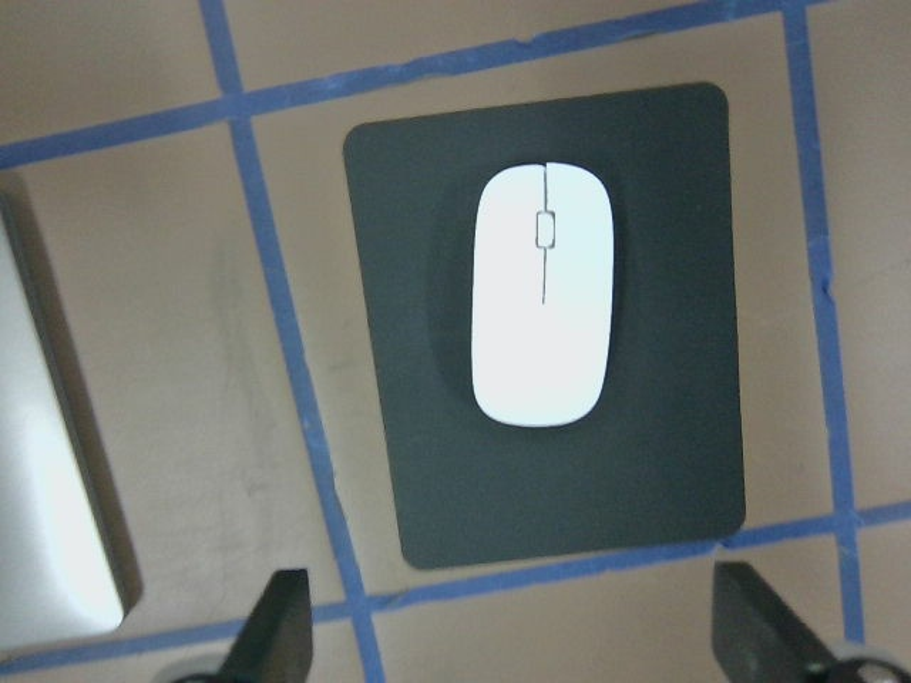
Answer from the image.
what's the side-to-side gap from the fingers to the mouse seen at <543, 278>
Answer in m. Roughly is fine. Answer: Right 0.03 m.
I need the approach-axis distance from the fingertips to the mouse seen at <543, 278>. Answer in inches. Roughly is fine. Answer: About 6 in.
